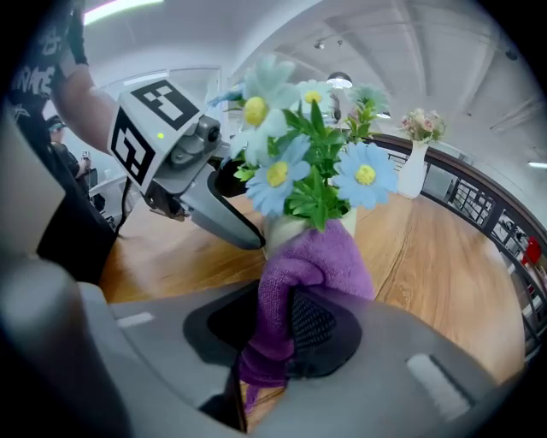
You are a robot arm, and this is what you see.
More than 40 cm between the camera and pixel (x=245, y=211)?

nope

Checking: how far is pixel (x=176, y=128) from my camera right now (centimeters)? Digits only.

7.4

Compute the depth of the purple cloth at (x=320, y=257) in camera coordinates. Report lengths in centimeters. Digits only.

7.4

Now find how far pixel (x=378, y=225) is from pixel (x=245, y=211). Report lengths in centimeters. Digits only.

26.8

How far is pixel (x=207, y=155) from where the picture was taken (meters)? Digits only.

0.117

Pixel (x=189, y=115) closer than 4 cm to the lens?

nope

